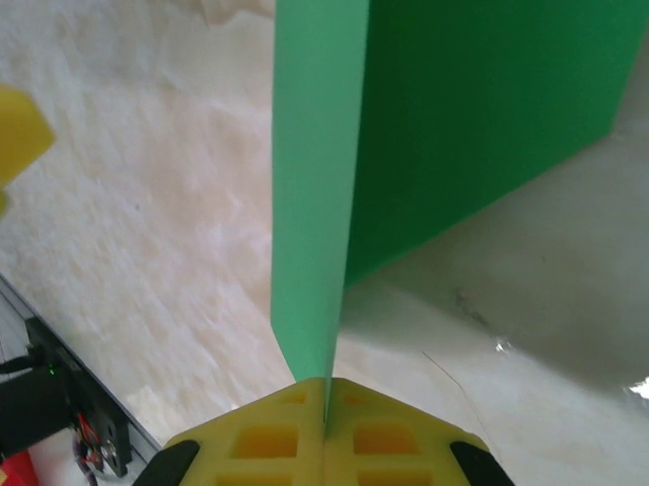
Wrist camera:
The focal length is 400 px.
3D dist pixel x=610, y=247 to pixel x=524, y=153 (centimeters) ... 3
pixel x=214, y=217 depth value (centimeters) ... 17
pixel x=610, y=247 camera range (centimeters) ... 8
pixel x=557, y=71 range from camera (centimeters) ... 8
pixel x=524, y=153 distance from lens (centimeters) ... 9
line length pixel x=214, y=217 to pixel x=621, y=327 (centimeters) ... 14
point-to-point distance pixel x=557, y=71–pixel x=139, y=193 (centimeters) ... 19
